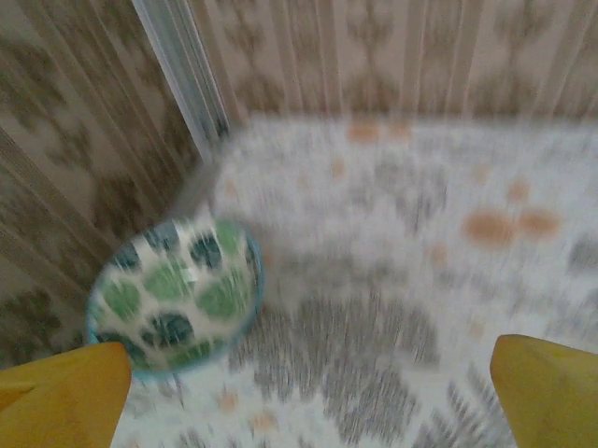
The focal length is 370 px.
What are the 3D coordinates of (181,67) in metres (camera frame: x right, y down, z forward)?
(-0.143, -0.187, 0.431)

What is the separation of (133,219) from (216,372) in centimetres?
21.9

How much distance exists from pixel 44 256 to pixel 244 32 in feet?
1.007

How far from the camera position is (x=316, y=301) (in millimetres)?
288

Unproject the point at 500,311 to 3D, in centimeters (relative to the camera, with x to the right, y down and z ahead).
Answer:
(14.4, 6.3, 26.2)

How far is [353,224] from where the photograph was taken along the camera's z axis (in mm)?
334

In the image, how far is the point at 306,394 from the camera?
9.60 inches

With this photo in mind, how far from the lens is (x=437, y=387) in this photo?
0.235 meters

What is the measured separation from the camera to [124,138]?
1.241 feet

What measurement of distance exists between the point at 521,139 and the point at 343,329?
11.01 inches

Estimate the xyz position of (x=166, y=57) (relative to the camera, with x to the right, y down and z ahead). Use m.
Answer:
(-0.155, -0.192, 0.413)

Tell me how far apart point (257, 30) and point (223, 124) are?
0.455ft

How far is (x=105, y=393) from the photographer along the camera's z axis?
0.085 metres

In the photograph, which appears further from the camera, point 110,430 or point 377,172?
point 377,172

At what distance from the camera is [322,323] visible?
276 millimetres

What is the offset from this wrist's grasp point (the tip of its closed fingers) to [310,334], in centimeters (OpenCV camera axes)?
(0.5, 4.8, 17.7)

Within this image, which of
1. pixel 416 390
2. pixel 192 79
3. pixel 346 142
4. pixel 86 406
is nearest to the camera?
pixel 86 406

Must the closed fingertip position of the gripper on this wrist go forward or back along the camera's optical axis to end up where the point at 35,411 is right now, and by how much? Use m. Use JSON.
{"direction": "back", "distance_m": 0.029}

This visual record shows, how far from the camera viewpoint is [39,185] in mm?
295

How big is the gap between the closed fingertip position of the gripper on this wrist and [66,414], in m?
0.054

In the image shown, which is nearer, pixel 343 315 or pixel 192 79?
pixel 343 315

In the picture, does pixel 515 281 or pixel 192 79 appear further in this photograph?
pixel 192 79

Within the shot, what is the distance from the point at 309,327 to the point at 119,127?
27.7 cm

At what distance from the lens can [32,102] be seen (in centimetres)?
28.2

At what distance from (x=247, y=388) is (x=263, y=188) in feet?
0.662

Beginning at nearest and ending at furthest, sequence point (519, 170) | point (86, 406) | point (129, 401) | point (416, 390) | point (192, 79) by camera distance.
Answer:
point (86, 406) → point (416, 390) → point (129, 401) → point (519, 170) → point (192, 79)

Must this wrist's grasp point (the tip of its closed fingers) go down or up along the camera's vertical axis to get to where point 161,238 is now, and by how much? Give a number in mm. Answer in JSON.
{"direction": "up", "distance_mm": 23}
